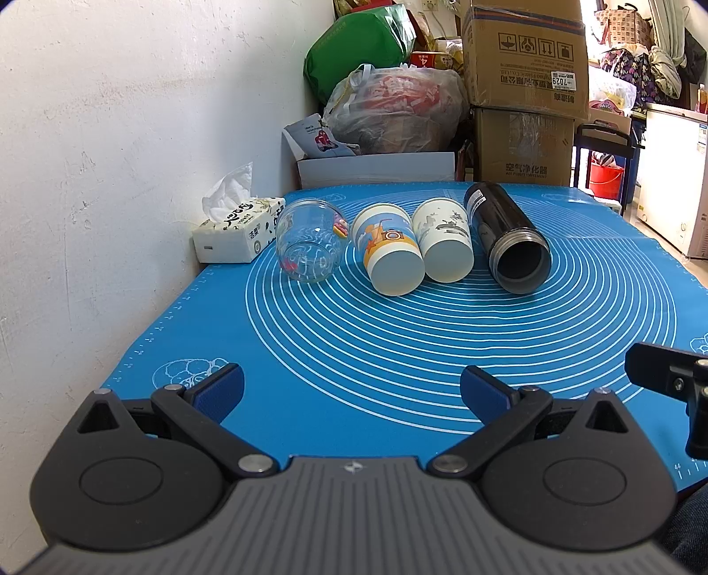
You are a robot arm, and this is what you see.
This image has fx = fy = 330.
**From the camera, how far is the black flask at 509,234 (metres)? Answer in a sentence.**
I'd estimate 0.271 m.

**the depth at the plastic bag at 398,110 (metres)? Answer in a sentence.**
The camera is 0.674 m from the plastic bag at 398,110.

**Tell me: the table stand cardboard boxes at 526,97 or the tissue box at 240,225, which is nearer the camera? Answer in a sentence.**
The tissue box is the nearer one.

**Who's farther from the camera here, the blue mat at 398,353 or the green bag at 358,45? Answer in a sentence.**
The green bag is further away.

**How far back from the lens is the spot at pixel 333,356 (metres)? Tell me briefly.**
Close to 0.246 m.

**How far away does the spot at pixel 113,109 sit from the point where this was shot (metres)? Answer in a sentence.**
I'd estimate 0.240 m.

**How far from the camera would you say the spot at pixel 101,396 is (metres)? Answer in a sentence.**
I'd estimate 0.074 m.

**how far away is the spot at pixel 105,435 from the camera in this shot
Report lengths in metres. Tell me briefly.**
Depth: 0.056 m.

